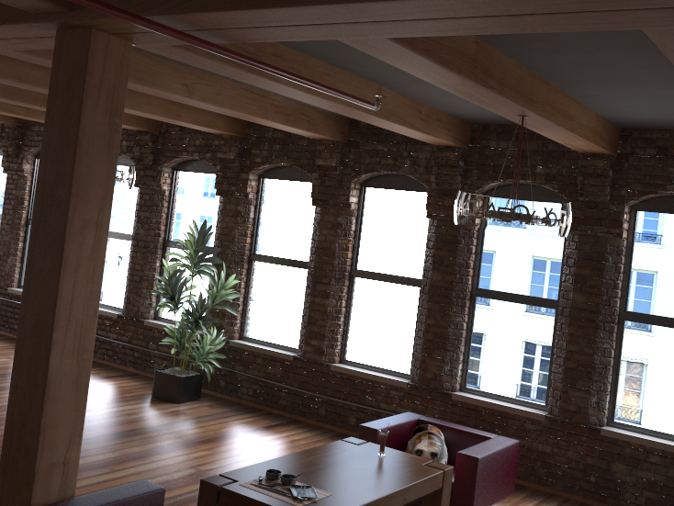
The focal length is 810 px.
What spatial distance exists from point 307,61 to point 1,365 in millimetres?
6456

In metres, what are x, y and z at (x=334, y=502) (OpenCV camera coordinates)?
(-0.01, 1.50, 4.99)

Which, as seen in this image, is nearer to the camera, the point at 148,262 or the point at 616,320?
the point at 616,320

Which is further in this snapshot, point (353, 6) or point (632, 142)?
point (632, 142)

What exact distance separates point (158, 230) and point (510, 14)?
8.20m

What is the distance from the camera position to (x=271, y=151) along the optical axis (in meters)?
9.53

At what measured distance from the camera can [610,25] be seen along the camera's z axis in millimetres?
3033

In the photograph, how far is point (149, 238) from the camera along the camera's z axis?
1066cm

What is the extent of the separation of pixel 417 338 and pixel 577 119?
10.2ft

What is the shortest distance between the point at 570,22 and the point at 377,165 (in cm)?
568

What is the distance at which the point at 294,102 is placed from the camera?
26.5 ft

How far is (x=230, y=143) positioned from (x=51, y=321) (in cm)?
565

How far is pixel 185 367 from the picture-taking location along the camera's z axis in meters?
9.53

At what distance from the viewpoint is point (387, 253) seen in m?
8.89

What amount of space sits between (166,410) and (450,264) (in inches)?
136

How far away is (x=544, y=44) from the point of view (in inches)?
183

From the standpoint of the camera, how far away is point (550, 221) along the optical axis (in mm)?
5335

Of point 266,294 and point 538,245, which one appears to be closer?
point 538,245

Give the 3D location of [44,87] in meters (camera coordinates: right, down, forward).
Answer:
(-2.67, -1.51, 7.36)

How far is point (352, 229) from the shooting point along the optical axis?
9.02 m

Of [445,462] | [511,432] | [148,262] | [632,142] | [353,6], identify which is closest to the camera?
[353,6]

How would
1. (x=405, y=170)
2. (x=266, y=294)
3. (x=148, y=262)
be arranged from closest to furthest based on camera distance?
(x=405, y=170) → (x=266, y=294) → (x=148, y=262)

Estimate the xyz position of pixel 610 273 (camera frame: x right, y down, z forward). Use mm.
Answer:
(2480, 181, 7414)
